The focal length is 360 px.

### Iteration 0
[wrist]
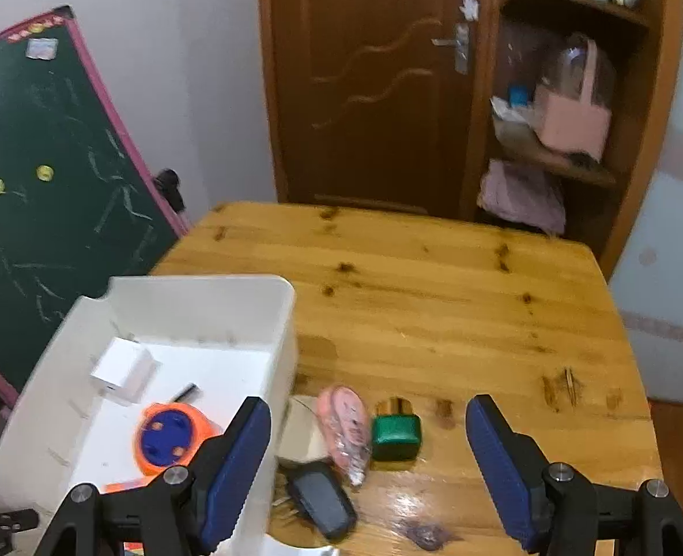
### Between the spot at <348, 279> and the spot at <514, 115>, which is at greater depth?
The spot at <514, 115>

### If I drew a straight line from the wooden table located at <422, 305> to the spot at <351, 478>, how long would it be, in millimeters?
219 millimetres

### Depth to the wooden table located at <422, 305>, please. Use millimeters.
398 millimetres

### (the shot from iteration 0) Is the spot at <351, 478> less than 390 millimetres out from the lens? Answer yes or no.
Yes

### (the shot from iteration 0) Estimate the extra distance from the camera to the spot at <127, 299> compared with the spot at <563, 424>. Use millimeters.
77 millimetres


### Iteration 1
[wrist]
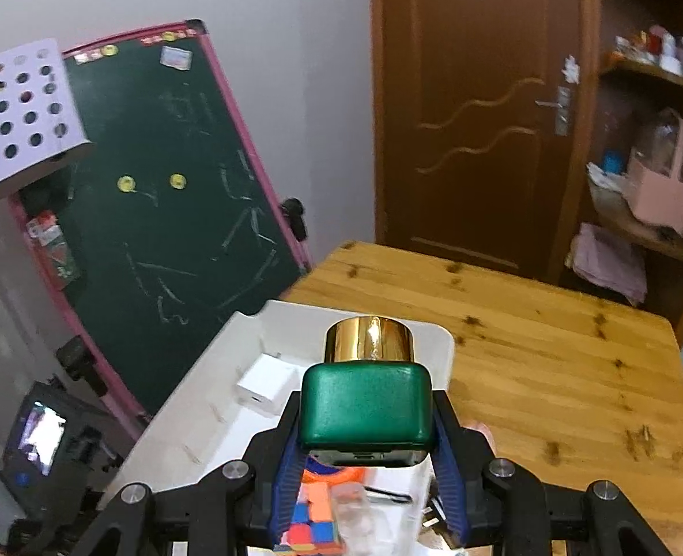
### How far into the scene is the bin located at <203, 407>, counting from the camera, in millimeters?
337 millimetres

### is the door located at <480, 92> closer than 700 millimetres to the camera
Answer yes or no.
No

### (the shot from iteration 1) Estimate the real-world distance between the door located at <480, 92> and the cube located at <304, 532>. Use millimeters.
1453 millimetres

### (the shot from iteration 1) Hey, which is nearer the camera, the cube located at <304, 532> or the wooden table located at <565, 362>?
The cube

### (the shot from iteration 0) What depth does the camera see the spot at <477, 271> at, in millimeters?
441 millimetres

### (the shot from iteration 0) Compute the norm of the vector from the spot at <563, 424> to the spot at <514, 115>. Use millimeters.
995 millimetres

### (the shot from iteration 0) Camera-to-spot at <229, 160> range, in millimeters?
1273 millimetres

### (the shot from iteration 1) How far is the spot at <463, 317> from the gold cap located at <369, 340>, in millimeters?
426 millimetres

